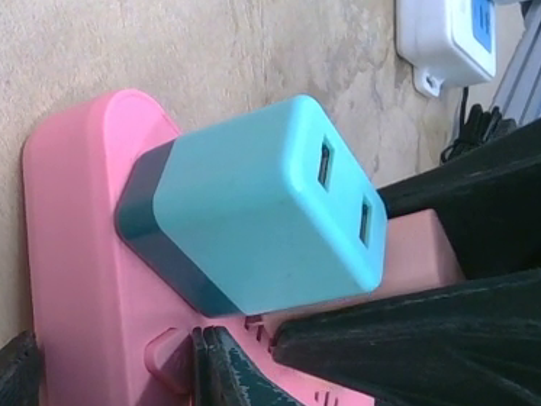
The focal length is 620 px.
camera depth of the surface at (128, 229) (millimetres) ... 131
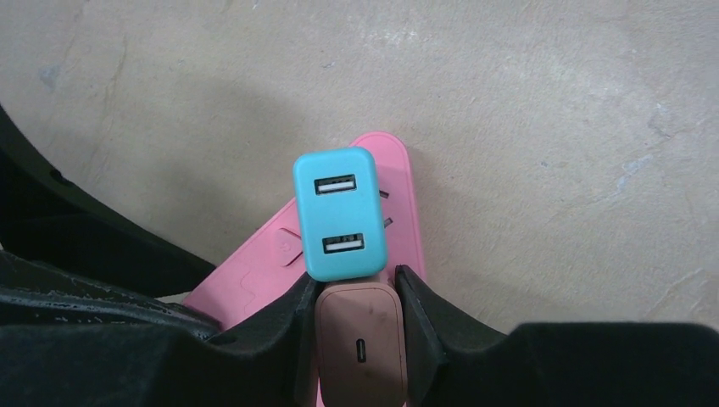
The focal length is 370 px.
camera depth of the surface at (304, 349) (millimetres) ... 100
